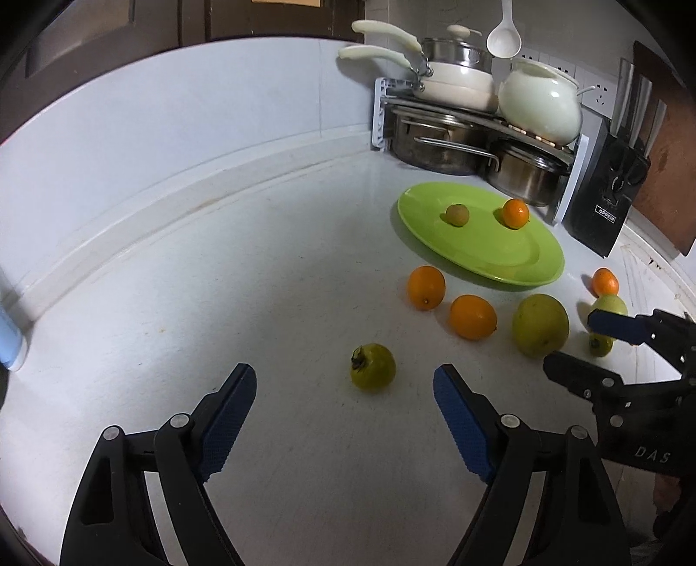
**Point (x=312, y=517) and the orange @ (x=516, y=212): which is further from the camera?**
The orange @ (x=516, y=212)

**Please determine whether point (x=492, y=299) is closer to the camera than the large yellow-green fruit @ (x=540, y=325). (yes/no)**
No

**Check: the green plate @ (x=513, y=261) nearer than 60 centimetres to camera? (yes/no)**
Yes

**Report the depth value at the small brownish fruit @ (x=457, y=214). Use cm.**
Roughly 28.0 centimetres

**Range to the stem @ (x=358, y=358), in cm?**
Roughly 15.3 centimetres

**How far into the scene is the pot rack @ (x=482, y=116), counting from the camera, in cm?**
Roughly 33.4 centimetres

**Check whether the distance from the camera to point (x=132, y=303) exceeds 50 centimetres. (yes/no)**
No

